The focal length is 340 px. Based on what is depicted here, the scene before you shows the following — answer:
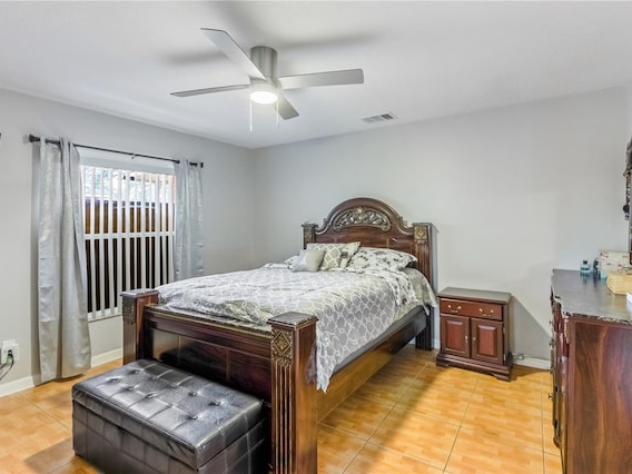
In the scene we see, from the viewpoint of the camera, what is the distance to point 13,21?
200 cm

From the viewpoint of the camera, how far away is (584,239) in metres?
3.03

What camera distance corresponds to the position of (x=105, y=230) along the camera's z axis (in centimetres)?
363

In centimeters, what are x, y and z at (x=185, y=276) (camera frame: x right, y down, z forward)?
(-159, 48, 424)

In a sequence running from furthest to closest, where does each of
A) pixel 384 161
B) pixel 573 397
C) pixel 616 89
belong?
1. pixel 384 161
2. pixel 616 89
3. pixel 573 397

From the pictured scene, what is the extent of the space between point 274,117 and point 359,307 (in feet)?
7.68

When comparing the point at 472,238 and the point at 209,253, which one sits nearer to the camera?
the point at 472,238

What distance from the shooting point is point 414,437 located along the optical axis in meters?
2.23

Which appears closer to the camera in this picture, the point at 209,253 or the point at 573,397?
the point at 573,397

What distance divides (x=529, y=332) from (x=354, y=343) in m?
2.09

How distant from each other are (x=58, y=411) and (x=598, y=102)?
515 centimetres

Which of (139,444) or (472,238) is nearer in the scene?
(139,444)

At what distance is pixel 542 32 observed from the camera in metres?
2.05

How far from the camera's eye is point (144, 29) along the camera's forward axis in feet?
6.77

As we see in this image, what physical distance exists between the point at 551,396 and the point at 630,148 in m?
2.04

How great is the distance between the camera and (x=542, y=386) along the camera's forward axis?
9.42 feet

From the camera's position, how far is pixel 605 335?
1.46 meters

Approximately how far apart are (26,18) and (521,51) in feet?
9.92

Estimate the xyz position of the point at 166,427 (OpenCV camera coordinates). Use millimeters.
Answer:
(-715, 913, 1668)

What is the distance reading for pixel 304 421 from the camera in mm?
1787

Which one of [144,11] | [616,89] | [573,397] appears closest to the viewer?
[573,397]

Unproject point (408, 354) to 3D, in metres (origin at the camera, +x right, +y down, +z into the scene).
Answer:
(1.01, 1.27, 3.67)

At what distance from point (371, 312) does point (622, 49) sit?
8.20ft
